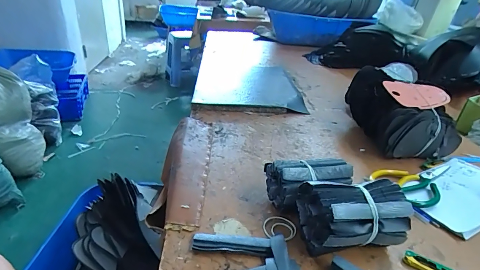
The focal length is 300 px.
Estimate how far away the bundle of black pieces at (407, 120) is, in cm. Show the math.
Edges: (344, 99), (462, 139)
Physical size ~ 28.0 cm
Apparent size = sqrt((462 - 344)**2 + (139 - 99)**2) = 125 px
Depth = focal length * physical size / apparent size = 300 * 28.0 / 125 = 67.2 cm
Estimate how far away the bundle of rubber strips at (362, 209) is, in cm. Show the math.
Edges: (298, 215), (414, 211)
Physical size ~ 15.6 cm
Apparent size = sqrt((414 - 298)**2 + (215 - 211)**2) = 116 px
Depth = focal length * physical size / apparent size = 300 * 15.6 / 116 = 40.3 cm
